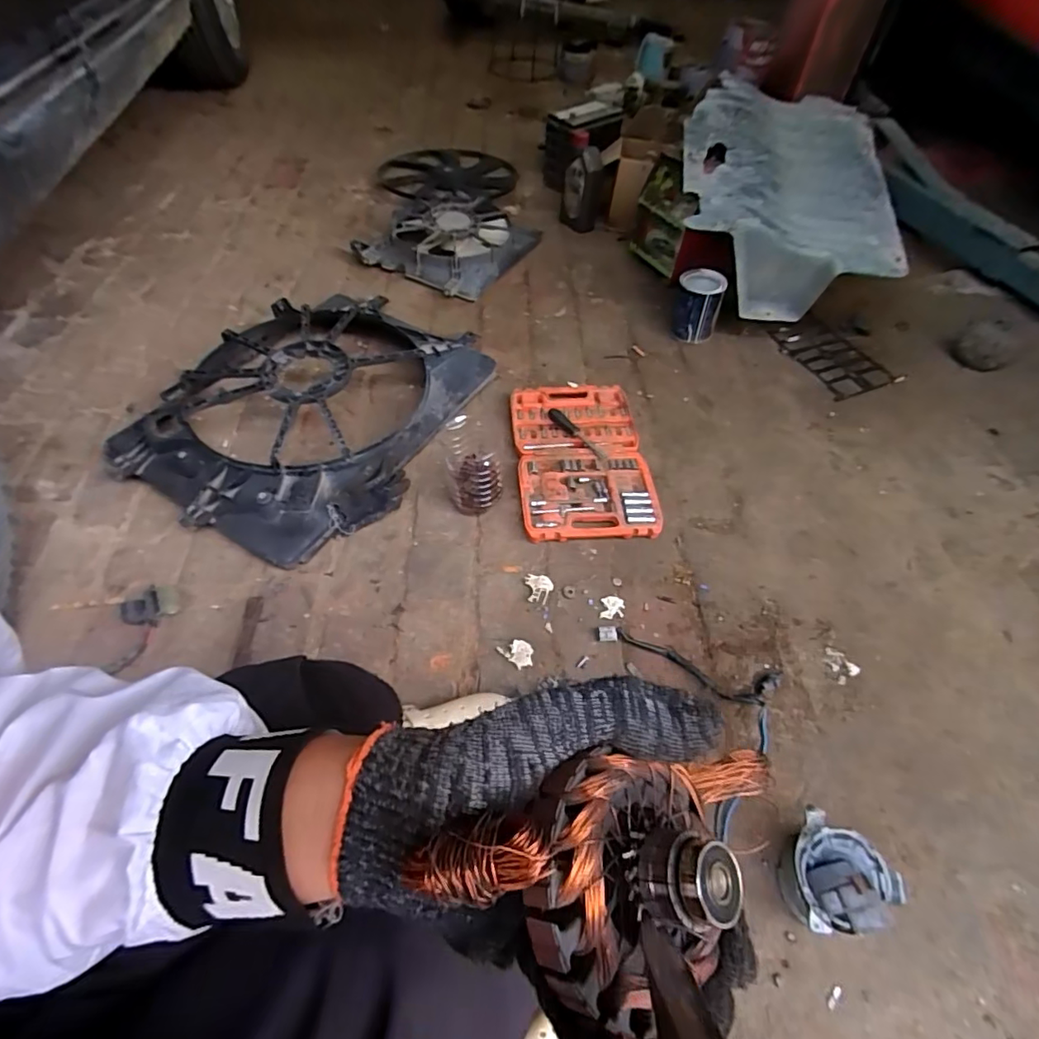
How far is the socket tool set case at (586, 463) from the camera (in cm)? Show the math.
Opposite edges: (586, 385), (586, 539)
Real span ≈ 30.4 cm
Apparent span = 539 - 385 = 154 px
Focal length ≈ 530 px
Distance = focal length · real span / apparent span = 530 · 30.4 / 154 = 104.6 cm
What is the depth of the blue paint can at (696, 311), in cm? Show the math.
Opposite edges: (707, 269), (684, 342)
Real span ≈ 18.5 cm
Apparent span = √((707 - 684)² + (342 - 269)²) = 77 px
Distance = focal length · real span / apparent span = 530 · 18.5 / 77 = 127.3 cm
